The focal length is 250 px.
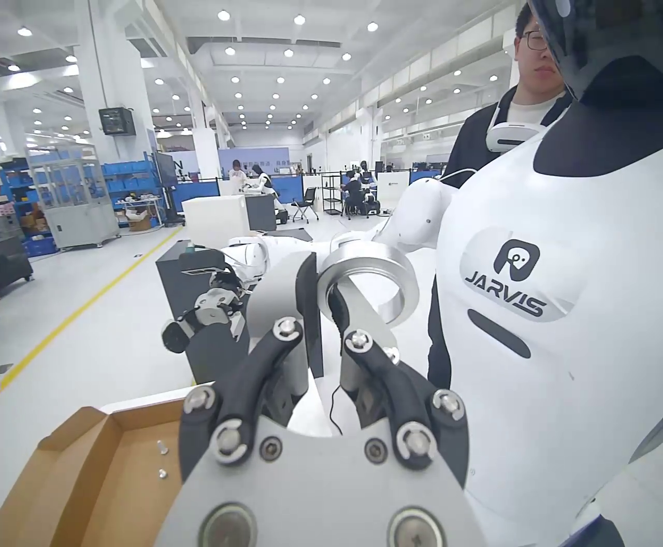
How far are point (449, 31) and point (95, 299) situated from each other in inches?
324.86

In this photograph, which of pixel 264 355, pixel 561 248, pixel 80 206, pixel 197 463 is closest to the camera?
pixel 197 463

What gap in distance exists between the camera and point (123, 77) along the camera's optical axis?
4768 mm

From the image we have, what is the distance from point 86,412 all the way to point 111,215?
646.7 centimetres

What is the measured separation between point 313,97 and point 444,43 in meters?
3.583

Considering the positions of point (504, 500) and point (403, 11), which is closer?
point (504, 500)

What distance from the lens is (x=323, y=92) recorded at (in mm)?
7138

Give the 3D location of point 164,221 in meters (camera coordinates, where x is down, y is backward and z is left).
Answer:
(-1.429, -6.289, 4.120)

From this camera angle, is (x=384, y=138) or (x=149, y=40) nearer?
(x=149, y=40)

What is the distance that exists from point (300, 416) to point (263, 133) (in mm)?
8307

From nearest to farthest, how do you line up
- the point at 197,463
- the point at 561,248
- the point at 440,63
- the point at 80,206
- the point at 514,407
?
the point at 197,463, the point at 561,248, the point at 514,407, the point at 80,206, the point at 440,63

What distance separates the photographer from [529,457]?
0.228 m

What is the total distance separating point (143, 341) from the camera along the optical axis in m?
2.084

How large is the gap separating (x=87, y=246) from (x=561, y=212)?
6977 mm

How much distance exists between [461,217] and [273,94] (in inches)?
338.49

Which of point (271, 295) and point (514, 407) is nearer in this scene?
point (271, 295)

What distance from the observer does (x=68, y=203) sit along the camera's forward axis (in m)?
4.515

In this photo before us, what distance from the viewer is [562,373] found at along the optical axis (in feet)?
0.571

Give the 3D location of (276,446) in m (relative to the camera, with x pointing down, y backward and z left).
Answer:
(0.044, -0.063, 0.012)

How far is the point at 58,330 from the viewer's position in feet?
7.203

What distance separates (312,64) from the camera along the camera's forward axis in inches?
252.06

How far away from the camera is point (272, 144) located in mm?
7348

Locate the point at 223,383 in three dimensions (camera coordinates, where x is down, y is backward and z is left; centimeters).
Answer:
(3.4, -7.8, 3.2)
